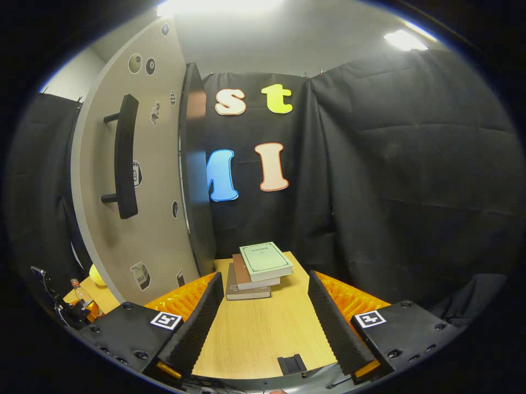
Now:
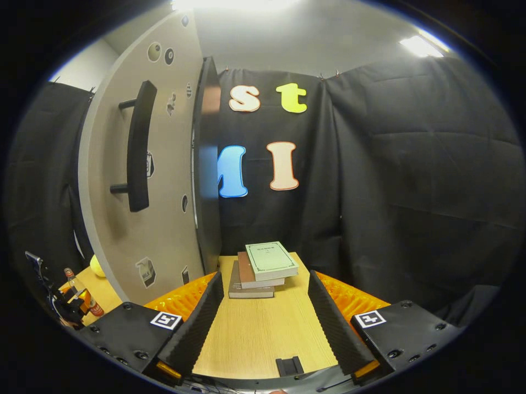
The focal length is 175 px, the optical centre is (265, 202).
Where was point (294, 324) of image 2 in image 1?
[293, 322]
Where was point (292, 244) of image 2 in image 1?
[286, 244]
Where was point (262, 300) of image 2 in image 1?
[259, 300]
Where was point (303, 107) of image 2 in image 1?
[289, 107]
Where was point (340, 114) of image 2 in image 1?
[326, 112]
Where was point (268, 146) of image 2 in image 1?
[256, 148]
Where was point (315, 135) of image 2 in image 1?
[302, 134]
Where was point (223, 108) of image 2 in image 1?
[209, 113]
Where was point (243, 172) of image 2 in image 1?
[233, 175]
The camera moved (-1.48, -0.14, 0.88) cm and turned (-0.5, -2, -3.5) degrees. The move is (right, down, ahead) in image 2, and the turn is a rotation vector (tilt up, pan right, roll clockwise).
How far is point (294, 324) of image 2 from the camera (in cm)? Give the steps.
Match in image 1: (293, 322)
Lens distortion: too large to triangulate
Depth by eye ≈ 42.0 cm
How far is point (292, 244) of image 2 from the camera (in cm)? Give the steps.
Match in image 1: (286, 244)
Lens distortion: too large to triangulate
Depth by eye ≈ 103.8 cm
